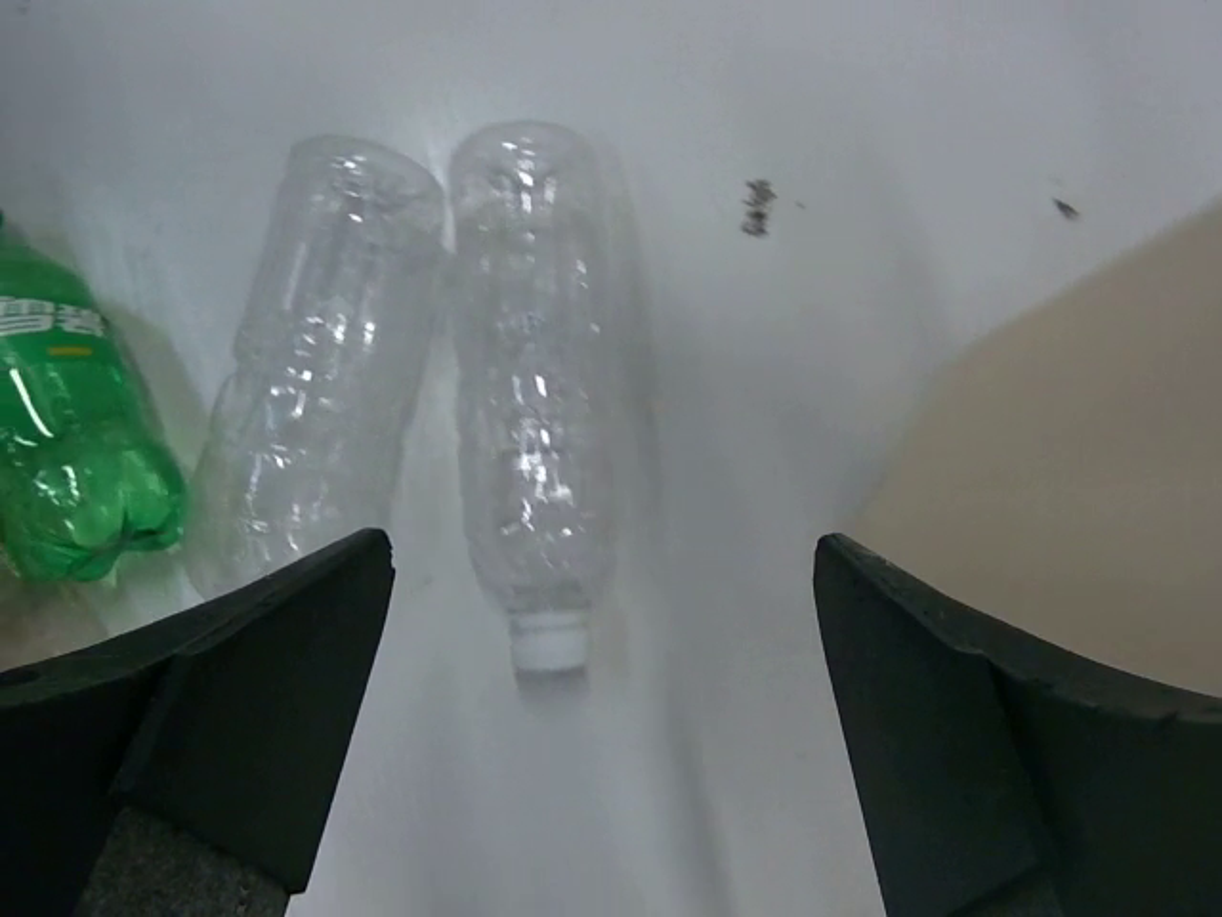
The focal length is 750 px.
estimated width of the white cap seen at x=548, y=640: 0.029 metres
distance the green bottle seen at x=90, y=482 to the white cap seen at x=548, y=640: 0.171 metres
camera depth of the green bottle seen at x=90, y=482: 0.259 metres
